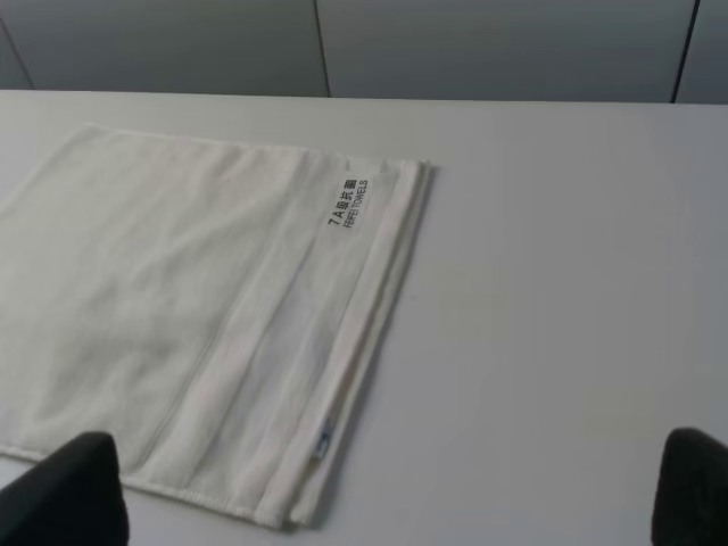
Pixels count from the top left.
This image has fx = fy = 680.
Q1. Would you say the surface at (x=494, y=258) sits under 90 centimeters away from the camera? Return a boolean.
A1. True

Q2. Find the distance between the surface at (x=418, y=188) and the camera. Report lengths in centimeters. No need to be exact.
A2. Approximately 58 centimeters

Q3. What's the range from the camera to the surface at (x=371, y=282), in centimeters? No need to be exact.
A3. Approximately 51 centimeters

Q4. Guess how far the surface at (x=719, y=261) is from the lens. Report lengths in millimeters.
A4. Approximately 492 millimeters

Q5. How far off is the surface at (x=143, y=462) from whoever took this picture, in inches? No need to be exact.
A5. Approximately 17 inches

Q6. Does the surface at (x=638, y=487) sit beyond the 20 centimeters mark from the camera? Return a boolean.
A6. True

